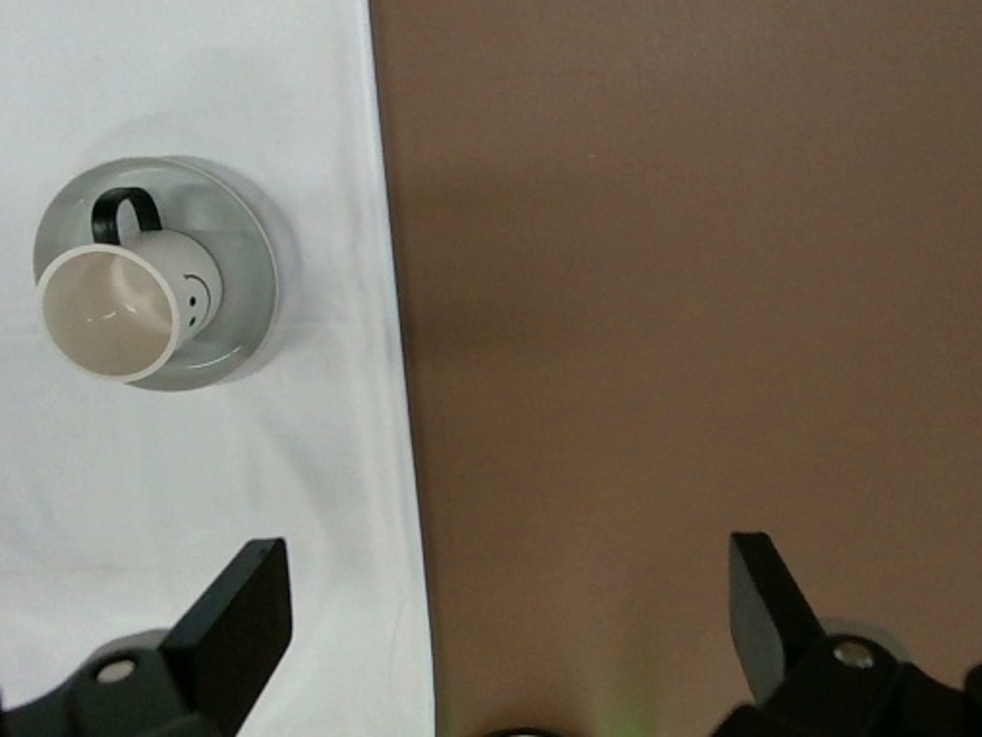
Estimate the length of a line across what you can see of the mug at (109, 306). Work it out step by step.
Actual size ≈ 11.4 cm
Edges: (63, 354), (180, 233)
Apparent size = √((180 − 63)² + (354 − 233)²) = 168 px
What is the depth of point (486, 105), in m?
0.557
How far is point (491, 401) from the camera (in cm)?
61.3
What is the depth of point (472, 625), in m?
0.665
